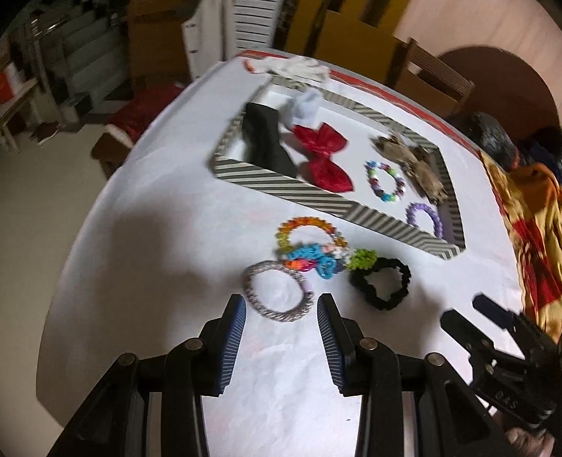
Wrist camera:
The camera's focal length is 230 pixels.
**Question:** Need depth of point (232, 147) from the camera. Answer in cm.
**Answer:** It's about 25.7 cm away.

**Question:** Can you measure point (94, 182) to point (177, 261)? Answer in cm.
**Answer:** roughly 131.2 cm

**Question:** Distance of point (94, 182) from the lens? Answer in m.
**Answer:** Roughly 1.007 m from the viewpoint.

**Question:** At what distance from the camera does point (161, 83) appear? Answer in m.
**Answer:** It's about 0.821 m away.

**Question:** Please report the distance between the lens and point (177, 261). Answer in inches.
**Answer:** The camera is 7.7 in from point (177, 261).

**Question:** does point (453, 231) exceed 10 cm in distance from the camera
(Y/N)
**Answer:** Y

